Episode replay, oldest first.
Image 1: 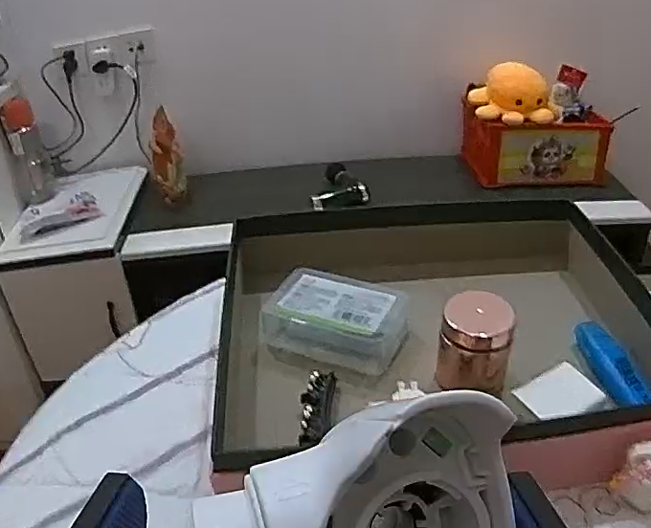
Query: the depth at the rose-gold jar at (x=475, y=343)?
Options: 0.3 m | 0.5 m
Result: 0.3 m
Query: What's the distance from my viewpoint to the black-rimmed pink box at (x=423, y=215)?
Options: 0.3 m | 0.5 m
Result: 0.5 m
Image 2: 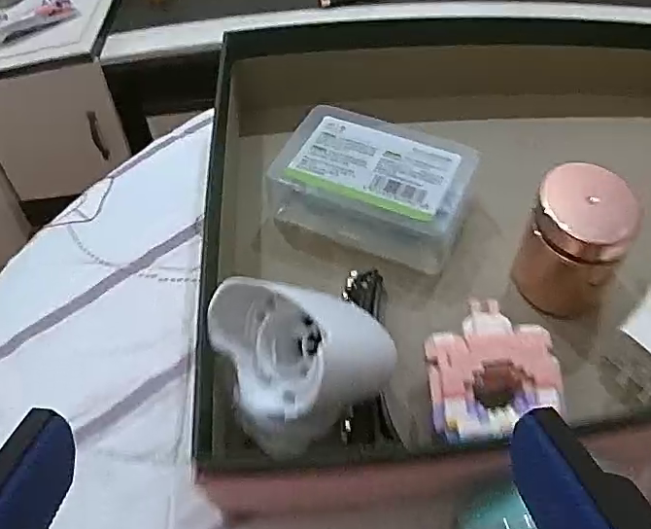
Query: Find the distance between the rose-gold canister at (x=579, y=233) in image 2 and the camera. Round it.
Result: 0.2 m
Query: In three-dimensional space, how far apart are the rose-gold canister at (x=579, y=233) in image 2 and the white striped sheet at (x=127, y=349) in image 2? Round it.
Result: 0.2 m
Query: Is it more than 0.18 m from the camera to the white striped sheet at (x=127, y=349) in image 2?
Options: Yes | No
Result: Yes
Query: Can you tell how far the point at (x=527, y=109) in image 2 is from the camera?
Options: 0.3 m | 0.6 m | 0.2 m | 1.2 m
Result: 0.3 m
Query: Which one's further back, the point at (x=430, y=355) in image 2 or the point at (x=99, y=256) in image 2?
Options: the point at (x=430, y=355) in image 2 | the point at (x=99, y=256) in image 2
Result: the point at (x=99, y=256) in image 2
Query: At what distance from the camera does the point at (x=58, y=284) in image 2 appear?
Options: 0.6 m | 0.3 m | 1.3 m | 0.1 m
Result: 0.3 m
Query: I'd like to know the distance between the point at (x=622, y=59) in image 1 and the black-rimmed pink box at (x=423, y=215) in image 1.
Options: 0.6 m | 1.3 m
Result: 1.3 m
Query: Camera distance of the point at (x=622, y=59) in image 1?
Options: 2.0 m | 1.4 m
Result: 1.4 m
